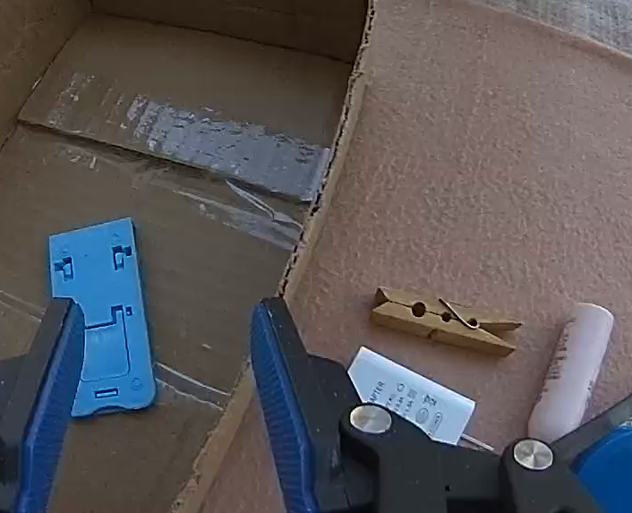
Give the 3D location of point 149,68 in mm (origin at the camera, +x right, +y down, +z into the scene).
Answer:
(-79, -91, 247)

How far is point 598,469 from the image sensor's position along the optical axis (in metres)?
0.172

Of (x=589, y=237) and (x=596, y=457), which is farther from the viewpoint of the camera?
(x=589, y=237)

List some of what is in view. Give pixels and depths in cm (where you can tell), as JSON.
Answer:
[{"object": "white card", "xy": [414, 395], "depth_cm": 18.2}, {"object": "blue round lid", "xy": [620, 481]}, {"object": "stand", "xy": [106, 319], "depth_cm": 19.6}, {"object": "wooden clothespin", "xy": [446, 321], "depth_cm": 20.8}, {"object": "pink cloth", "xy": [522, 158], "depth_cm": 24.2}, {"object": "pink tube", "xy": [571, 372], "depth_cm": 19.0}]

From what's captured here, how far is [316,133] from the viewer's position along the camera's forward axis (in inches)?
9.24

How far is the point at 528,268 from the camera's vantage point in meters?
0.223

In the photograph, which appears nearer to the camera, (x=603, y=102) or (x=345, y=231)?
(x=345, y=231)

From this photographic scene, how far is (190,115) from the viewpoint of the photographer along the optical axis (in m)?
0.237

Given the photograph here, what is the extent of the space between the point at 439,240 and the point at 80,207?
6.03 inches

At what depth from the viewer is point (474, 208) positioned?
232mm

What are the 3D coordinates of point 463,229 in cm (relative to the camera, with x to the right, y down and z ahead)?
(6.3, -1.0, 22.8)

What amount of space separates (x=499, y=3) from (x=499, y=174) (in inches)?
4.52

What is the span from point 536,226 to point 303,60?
13.2 centimetres

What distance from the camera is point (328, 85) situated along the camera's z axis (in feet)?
0.803

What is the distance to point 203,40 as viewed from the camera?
255 mm

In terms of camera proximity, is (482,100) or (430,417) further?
(482,100)

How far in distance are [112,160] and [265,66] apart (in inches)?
3.33

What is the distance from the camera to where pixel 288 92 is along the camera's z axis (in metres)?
0.243
